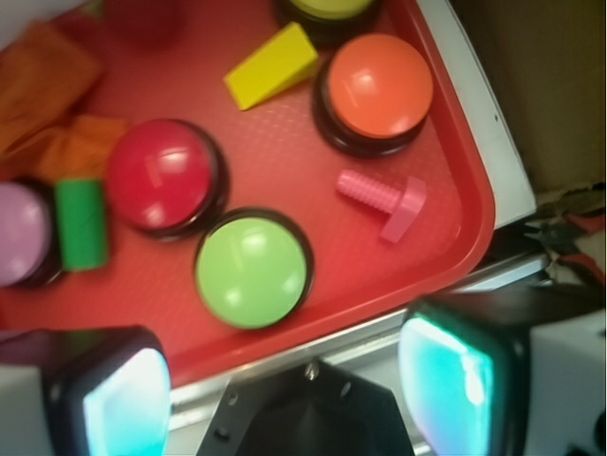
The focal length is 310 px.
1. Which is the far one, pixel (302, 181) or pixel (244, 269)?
pixel (302, 181)
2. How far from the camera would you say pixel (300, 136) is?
9.2 inches
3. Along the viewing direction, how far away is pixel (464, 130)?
8.6 inches
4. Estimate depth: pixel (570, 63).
7.1 inches
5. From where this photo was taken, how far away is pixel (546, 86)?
8.0 inches
